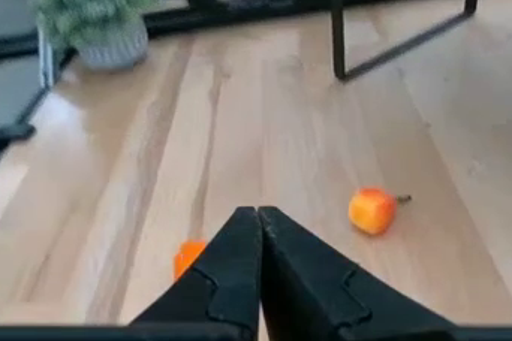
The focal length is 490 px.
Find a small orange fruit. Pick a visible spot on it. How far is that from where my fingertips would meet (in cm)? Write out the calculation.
Where the fingertips would meet: at (253, 226), depth ≈ 10.9 cm
Small orange fruit: at (373, 207), depth ≈ 31.9 cm
Ahead = object depth - fingertip depth = 31.9 - 10.9 = 21.0 cm
Right of the fingertips ≈ 9.9 cm
Down from the fingertips ≈ 2.3 cm
Straight-line distance = √(ahead² + right² + down²) = √(21.0² + 9.9² + 2.3²) = 23.3 cm
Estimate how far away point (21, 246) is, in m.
0.390
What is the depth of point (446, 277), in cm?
29.0
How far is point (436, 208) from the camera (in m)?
0.336
